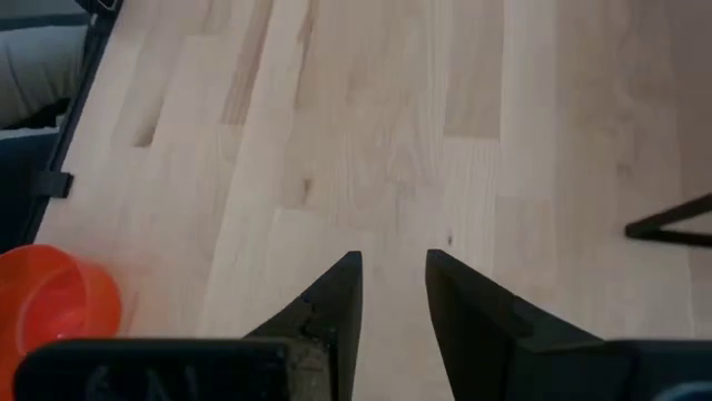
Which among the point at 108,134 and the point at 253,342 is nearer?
the point at 253,342

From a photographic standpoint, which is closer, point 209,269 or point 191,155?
point 209,269

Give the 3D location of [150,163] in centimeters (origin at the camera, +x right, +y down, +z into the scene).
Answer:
(-19.8, -4.0, 34.9)

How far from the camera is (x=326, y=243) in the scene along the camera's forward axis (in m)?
0.31

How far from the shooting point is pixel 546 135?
1.003ft

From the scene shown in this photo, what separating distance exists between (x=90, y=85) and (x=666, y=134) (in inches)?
21.65

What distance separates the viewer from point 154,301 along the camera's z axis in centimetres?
31.2

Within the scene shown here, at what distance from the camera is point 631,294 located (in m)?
0.27

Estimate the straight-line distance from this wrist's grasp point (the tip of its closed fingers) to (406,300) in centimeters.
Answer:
18.8

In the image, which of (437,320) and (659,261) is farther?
(659,261)

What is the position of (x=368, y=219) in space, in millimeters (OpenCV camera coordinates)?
(12, 13, 307)

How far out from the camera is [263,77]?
0.36 metres

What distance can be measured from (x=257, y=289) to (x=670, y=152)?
0.35 meters

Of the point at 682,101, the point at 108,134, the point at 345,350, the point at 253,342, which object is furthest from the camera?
the point at 108,134

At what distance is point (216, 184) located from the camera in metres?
0.33

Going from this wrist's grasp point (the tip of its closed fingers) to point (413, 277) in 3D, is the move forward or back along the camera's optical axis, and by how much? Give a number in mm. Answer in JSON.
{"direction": "forward", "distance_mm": 180}

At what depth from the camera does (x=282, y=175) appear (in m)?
0.33

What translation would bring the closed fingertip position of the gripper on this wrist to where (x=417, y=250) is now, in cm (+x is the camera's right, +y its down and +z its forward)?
(4.0, 1.8, 18.6)

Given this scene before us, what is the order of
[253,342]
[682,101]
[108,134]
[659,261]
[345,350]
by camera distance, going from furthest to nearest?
[108,134] > [682,101] > [659,261] > [345,350] > [253,342]

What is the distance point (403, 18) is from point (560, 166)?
203 millimetres

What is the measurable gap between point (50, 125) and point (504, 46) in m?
0.71

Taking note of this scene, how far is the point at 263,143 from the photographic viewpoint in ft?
1.11

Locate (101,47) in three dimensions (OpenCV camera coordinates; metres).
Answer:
(-0.280, -0.174, 0.397)

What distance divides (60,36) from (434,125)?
634mm

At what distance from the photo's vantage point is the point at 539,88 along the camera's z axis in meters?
0.32

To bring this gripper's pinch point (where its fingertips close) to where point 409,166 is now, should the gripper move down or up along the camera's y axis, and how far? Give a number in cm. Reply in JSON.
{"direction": "up", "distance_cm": 5.2}

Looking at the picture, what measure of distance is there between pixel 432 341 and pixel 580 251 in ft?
0.44
